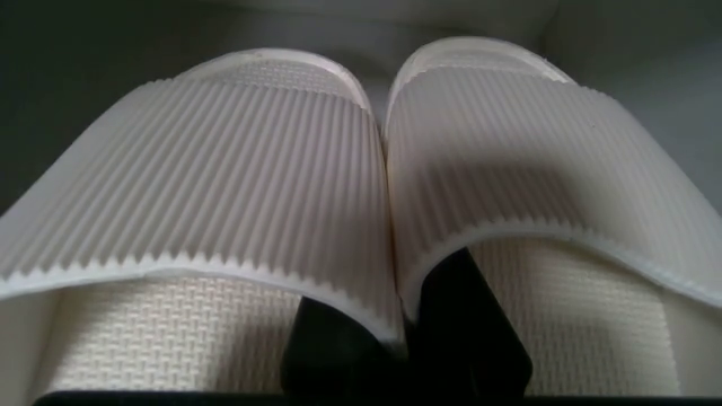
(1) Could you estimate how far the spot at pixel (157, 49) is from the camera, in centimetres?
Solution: around 23.4cm
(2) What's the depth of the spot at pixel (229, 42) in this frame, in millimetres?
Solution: around 254mm
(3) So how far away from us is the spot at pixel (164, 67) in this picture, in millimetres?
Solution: around 231mm
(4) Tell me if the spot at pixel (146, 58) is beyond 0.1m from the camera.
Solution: yes
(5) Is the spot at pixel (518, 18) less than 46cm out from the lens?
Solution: yes
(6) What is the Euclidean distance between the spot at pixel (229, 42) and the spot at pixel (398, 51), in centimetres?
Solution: around 11.8cm
